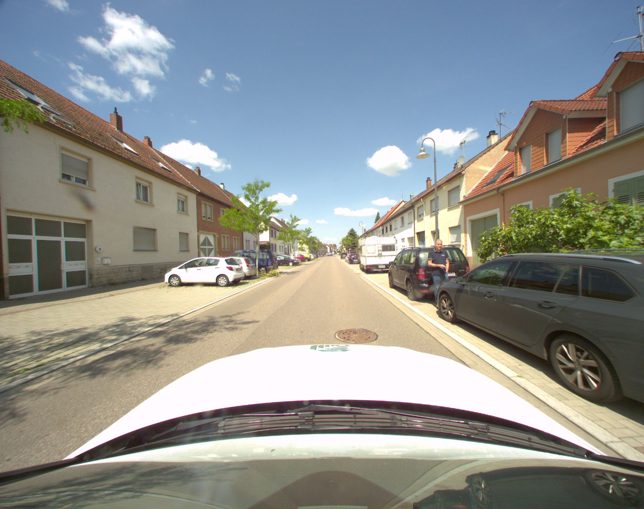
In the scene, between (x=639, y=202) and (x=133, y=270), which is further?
(x=133, y=270)

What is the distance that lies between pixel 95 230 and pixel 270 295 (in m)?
10.3

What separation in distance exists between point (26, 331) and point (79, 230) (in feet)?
29.7

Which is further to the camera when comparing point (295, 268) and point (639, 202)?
point (295, 268)

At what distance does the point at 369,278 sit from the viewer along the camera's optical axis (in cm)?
1418

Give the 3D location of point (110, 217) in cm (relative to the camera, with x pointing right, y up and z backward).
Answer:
(-1169, 190, -1303)

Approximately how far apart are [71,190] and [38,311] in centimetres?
714

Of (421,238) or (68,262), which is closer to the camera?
(68,262)

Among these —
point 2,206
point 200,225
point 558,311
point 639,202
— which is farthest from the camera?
point 200,225

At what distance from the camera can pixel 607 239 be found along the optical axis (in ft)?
21.0

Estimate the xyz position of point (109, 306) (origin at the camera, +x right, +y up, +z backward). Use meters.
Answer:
(-6.74, -1.65, -7.48)

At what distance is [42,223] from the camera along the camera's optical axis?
402 inches

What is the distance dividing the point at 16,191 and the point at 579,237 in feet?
64.2

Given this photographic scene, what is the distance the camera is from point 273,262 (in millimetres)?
19191

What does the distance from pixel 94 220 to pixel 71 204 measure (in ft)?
3.97

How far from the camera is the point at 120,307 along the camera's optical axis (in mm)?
7473

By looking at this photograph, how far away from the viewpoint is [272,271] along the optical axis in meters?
17.6

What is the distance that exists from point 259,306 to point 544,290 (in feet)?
21.4

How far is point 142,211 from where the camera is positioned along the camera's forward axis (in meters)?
15.3

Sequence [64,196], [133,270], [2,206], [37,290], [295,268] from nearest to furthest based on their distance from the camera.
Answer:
[2,206], [37,290], [64,196], [133,270], [295,268]

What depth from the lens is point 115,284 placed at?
43.0ft

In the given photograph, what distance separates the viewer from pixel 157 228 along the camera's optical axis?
16.6m

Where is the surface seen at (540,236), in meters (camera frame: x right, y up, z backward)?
(6.10, 0.47, -6.87)
